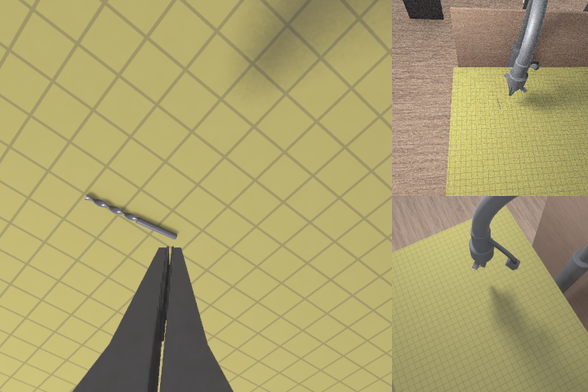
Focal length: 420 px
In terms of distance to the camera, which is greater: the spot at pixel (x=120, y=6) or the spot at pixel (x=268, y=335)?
The spot at pixel (x=268, y=335).
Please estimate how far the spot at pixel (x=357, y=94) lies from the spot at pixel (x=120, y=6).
About 12.0 centimeters.
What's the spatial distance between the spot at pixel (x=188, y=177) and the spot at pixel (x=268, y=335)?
About 14.3 centimeters.
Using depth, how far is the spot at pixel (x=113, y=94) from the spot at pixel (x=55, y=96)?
About 2.9 centimeters.
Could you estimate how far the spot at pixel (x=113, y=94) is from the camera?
About 20.6 centimeters.
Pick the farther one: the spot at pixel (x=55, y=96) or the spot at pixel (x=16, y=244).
The spot at pixel (x=16, y=244).
